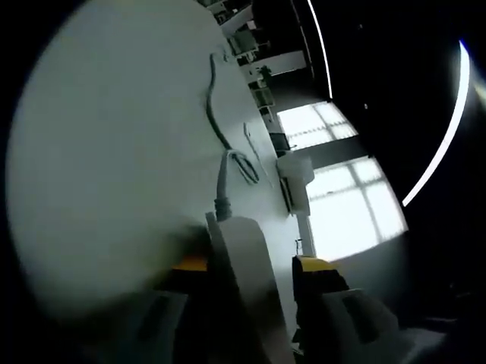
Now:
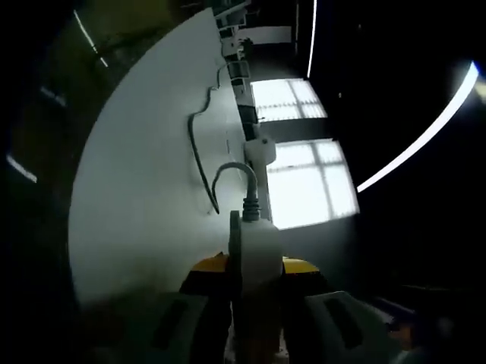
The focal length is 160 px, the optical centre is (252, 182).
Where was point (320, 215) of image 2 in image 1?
[369, 240]
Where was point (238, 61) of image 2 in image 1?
[260, 89]
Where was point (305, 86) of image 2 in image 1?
[330, 107]
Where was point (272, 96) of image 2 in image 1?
[301, 123]
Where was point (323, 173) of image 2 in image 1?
[365, 194]
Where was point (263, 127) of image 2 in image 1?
[297, 154]
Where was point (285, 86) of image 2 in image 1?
[310, 111]
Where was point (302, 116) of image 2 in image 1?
[333, 138]
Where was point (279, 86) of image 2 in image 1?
[305, 112]
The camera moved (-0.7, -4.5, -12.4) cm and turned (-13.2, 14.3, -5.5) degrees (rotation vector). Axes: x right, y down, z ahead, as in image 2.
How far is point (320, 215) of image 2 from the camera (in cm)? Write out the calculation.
In image 1: (369, 240)
Lens distortion: too large to triangulate
Depth ~ 266.3 cm
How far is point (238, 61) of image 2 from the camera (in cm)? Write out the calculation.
In image 1: (260, 89)
Lens distortion: too large to triangulate
Depth ~ 229.8 cm
